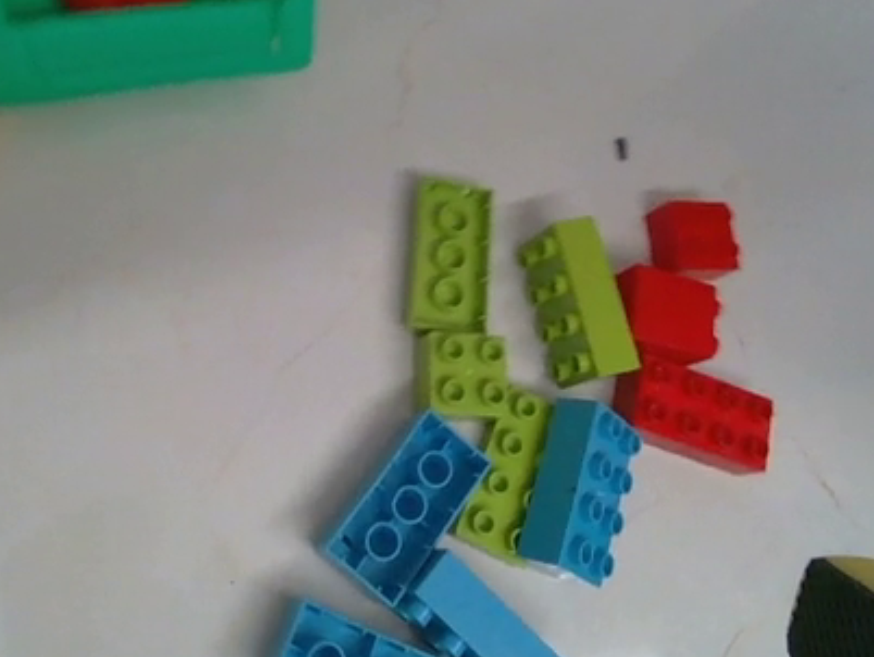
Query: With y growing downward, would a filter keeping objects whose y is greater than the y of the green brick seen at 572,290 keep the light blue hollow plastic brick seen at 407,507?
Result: yes
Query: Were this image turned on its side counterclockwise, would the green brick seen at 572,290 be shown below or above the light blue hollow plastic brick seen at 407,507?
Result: above
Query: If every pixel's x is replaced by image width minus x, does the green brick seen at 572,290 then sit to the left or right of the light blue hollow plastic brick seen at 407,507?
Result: left
